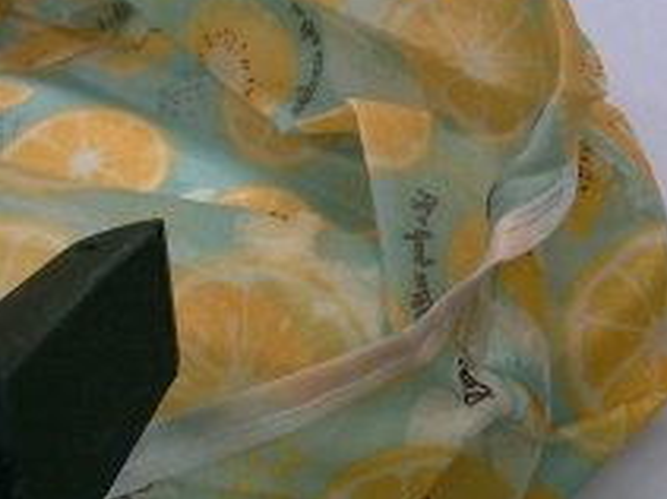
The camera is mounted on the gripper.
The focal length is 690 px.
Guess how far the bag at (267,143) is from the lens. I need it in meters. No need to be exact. That's 0.21 meters.
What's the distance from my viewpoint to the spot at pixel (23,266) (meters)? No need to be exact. Around 0.14 meters.
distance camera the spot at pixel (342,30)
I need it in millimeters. 176 millimeters.
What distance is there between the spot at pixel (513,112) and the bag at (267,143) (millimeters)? It's about 83 millimeters.
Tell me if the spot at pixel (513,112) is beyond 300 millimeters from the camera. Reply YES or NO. NO
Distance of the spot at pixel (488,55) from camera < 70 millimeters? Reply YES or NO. NO
